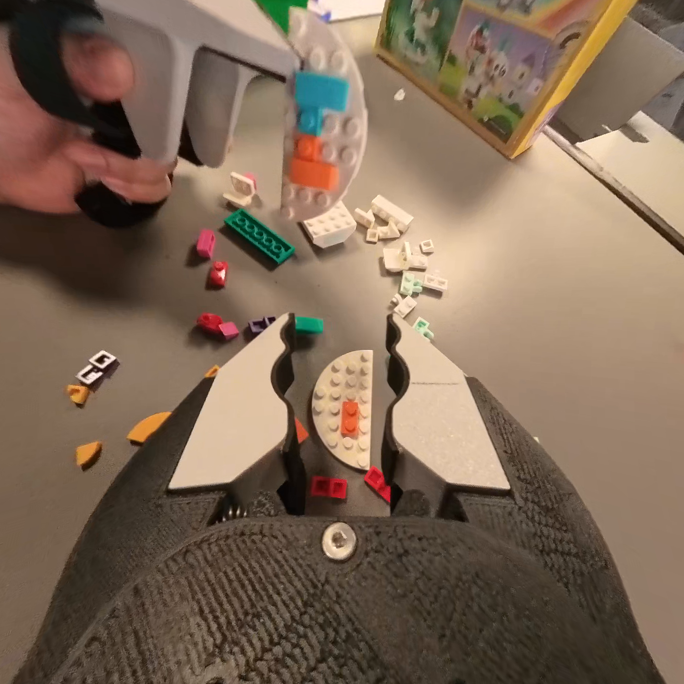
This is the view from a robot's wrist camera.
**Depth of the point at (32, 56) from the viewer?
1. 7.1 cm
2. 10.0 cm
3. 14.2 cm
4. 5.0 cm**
2

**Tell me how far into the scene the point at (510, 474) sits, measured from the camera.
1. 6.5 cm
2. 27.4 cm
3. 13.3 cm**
1

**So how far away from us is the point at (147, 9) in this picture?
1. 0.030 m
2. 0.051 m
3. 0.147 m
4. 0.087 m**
4

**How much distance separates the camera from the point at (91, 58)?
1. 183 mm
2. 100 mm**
2

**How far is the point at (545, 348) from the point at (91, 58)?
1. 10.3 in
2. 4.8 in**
1

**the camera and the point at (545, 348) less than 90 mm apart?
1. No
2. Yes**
1

